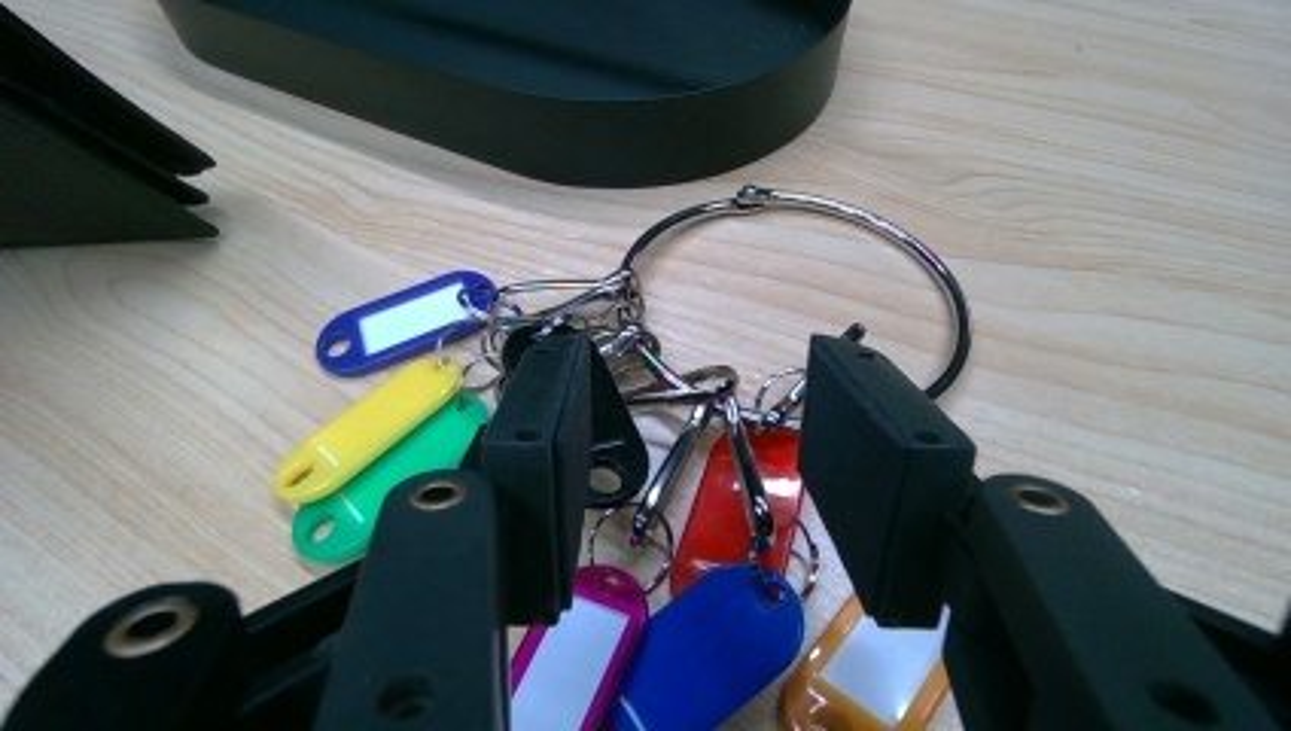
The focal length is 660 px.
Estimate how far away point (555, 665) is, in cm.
11.4
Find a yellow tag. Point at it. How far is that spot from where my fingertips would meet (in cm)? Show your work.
Where the fingertips would meet: pixel (696, 416), depth ≈ 11.2 cm
Yellow tag: pixel (342, 449), depth ≈ 14.2 cm
Forward = object depth − fingertip depth = 14.2 − 11.2 = 3.0 cm
Right of the fingertips ≈ -7.4 cm
Down from the fingertips ≈ 0.9 cm
Total distance = √(forward² + right² + down²) = √(3.0² + (-7.4)² + 0.9²) = 8.0 cm
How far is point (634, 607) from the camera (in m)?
0.118
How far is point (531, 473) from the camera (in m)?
0.074
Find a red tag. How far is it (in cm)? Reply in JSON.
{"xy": [714, 540], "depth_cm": 12.9}
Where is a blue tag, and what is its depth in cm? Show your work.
Location: (391, 327)
Opposite edges: (317, 356), (494, 291)
Size in the image = √((494 − 317)² + (356 − 291)²) = 189 px
Real size ≈ 4.7 cm
Distance = focal length × real size / size in the image = 660 × 4.7 / 189 = 16.4 cm
